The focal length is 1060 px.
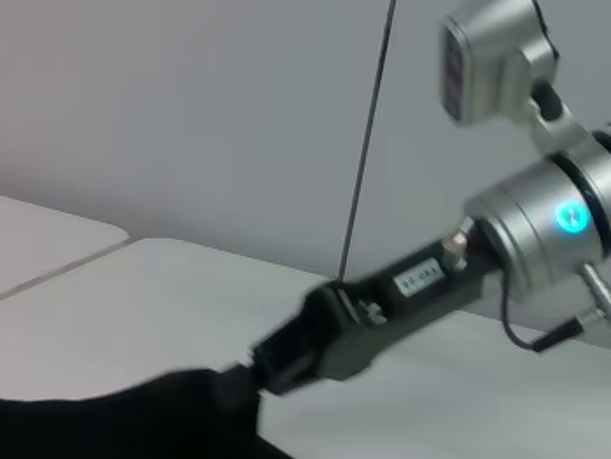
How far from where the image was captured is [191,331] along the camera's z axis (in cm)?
69.2

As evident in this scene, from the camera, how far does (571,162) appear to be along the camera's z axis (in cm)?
49.4

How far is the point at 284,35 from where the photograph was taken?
855 mm

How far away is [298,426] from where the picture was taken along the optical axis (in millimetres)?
579

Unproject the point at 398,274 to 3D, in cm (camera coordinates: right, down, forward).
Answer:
(4.3, 2.1, 48.8)

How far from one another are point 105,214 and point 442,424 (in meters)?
0.42

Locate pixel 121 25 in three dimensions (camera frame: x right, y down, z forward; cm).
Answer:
(-14.9, -16.6, 88.7)

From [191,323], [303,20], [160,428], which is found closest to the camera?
[160,428]

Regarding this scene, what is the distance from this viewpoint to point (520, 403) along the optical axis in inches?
26.19

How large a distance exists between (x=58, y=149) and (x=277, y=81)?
0.20m

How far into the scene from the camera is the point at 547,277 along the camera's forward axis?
49.0cm

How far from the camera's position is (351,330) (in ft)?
1.55

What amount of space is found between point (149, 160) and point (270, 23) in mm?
155

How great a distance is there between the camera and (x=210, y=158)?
2.926 feet

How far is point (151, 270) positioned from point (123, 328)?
5.04 inches

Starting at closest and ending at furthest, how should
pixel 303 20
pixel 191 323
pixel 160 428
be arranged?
1. pixel 160 428
2. pixel 191 323
3. pixel 303 20

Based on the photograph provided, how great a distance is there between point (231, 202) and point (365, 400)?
30.9cm

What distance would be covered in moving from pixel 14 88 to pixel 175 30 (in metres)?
0.15

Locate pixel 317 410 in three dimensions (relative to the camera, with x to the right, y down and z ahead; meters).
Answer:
(0.007, 0.103, 0.601)

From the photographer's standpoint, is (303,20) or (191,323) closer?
(191,323)

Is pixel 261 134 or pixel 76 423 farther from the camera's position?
pixel 261 134

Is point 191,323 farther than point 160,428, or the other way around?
point 191,323

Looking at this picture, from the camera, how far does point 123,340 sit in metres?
0.66
